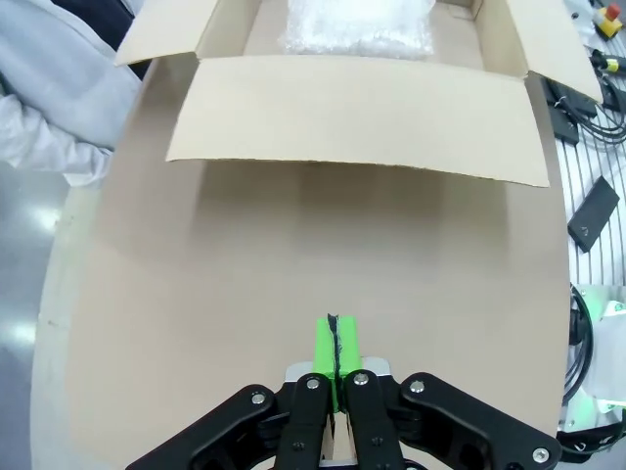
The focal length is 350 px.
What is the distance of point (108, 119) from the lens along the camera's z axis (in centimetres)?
53.8

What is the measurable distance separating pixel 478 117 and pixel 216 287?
1.021 feet

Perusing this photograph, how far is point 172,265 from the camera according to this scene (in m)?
0.38

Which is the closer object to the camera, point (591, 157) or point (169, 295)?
point (169, 295)

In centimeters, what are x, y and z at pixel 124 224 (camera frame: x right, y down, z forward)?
(-23.3, -1.9, 40.0)

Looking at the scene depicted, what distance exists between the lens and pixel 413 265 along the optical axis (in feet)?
1.17

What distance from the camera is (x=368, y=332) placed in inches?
13.50

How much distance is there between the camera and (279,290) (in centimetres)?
36.3

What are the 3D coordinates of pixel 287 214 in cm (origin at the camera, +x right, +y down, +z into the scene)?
(-2.7, -2.7, 38.4)

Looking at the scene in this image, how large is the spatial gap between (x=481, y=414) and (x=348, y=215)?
0.30 m

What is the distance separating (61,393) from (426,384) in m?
1.75

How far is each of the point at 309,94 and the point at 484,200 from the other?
22.6cm

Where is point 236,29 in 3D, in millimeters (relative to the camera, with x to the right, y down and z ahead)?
(-103, -285, 417)

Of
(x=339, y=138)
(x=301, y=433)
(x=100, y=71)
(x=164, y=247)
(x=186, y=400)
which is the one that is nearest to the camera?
(x=301, y=433)

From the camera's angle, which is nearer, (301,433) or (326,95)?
(301,433)

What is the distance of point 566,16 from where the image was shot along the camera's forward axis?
0.32 m

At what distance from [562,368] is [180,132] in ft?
1.54

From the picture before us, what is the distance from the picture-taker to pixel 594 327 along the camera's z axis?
0.42 meters

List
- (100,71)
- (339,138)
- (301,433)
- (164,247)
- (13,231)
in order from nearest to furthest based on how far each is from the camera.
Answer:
(301,433) → (339,138) → (164,247) → (100,71) → (13,231)

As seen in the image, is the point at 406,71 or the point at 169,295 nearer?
the point at 406,71

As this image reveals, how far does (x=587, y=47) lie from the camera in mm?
577

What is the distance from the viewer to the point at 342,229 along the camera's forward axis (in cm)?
37.4

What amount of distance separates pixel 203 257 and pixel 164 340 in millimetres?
104
